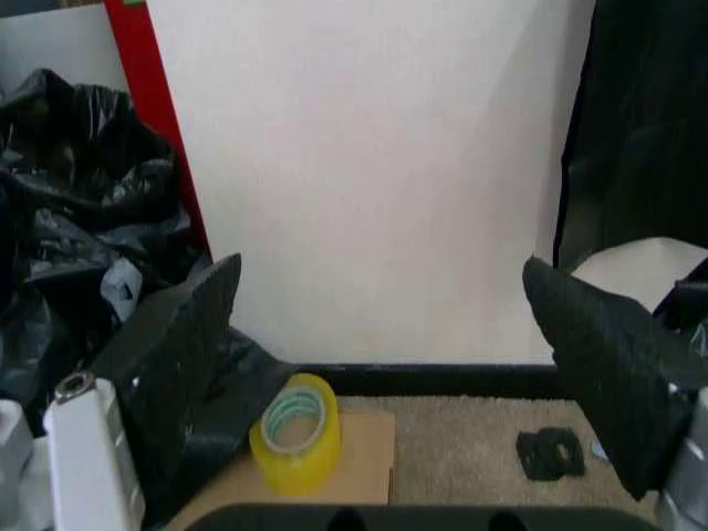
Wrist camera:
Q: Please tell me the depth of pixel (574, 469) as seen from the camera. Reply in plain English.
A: In camera coordinates, pixel (574, 469) has a depth of 498 mm.
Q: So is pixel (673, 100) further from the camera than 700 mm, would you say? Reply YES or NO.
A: NO.
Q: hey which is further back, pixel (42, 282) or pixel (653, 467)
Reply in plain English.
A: Of the pair pixel (42, 282) and pixel (653, 467), the one farther out is pixel (42, 282).
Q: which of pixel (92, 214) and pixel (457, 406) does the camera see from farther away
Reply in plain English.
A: Of pixel (92, 214) and pixel (457, 406), the one with the larger depth is pixel (457, 406).
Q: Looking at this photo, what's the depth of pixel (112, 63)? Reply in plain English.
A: Pixel (112, 63) is at a depth of 645 mm.
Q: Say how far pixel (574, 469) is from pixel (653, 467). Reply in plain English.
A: From pixel (574, 469) to pixel (653, 467) it is 521 mm.
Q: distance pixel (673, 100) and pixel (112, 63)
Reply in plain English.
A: The straight-line distance between pixel (673, 100) and pixel (112, 63) is 830 mm.
